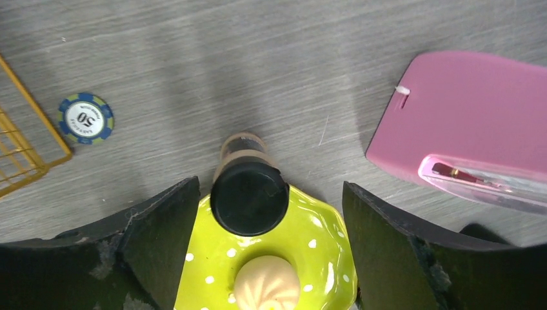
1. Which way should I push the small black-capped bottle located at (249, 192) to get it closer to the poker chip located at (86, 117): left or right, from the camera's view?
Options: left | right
left
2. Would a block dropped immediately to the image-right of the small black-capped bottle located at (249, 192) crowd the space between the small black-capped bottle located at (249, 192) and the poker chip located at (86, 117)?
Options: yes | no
no
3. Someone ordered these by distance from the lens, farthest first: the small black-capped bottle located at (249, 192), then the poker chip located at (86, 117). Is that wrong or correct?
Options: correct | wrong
wrong
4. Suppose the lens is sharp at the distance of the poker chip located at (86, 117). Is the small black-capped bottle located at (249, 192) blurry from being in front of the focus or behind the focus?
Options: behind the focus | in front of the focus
in front of the focus
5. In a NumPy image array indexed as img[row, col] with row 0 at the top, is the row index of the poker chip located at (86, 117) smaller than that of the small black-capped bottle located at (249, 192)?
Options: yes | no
yes
